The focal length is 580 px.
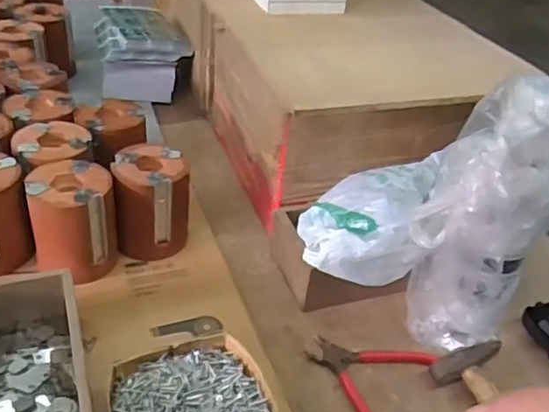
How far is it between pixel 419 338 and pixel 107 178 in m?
0.347

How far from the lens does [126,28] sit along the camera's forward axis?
2.922 feet

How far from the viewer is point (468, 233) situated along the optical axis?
493 mm

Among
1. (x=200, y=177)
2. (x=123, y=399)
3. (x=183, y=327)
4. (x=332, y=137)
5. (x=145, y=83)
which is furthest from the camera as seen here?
(x=145, y=83)

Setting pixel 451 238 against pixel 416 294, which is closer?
pixel 451 238

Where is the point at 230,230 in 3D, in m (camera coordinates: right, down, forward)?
(-0.053, 0.030, 0.701)

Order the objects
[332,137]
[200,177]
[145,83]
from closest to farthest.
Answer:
[332,137] → [200,177] → [145,83]

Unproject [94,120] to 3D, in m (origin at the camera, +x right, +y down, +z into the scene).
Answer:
(-0.202, -0.096, 0.651)

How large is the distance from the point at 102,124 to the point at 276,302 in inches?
10.84

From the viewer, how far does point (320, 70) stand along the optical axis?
0.565m

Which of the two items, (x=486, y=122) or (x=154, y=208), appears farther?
(x=154, y=208)

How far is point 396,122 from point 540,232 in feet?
0.623

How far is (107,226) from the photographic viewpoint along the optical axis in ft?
1.886

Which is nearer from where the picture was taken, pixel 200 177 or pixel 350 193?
pixel 350 193

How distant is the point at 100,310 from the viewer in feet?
1.783

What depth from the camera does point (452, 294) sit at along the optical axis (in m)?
0.554

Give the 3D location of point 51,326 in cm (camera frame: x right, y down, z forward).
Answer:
(-20.1, 10.9, 52.0)

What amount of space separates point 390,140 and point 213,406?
1.172 ft

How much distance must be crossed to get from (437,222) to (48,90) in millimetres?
482

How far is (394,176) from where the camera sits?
23.31 inches

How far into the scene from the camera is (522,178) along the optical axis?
0.456 meters

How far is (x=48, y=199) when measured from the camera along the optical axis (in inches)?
20.91

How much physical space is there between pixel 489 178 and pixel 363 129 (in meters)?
0.189
